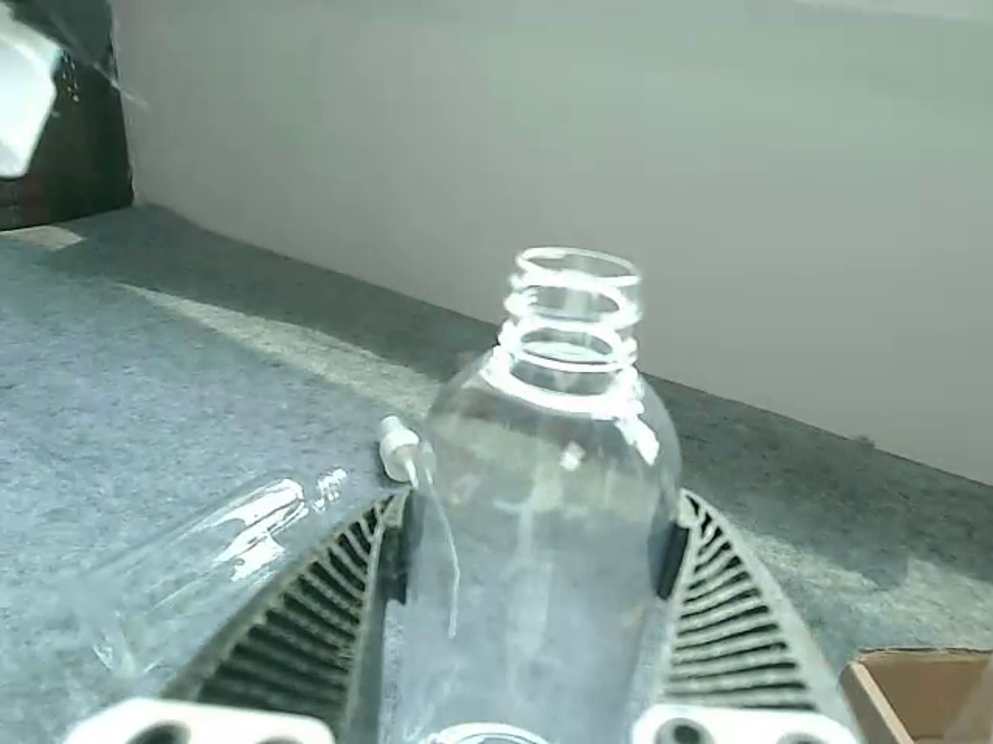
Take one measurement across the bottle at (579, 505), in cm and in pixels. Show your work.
Real size ≈ 4.3 cm
Endpoints: (415, 489), (673, 515)
Apparent size = √((673 − 415)² + (515 − 489)²) = 259 px
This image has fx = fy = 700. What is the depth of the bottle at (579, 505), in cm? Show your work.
Distance from the camera = focal length × real size ÷ apparent size = 700 × 4.3 ÷ 259 = 11.6 cm
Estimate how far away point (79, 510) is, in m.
0.32
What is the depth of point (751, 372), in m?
0.46
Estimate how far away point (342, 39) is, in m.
0.52
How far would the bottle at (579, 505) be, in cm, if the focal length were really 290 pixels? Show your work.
Distance from the camera = focal length × real size ÷ apparent size = 290 × 4.3 ÷ 259 = 4.8 cm
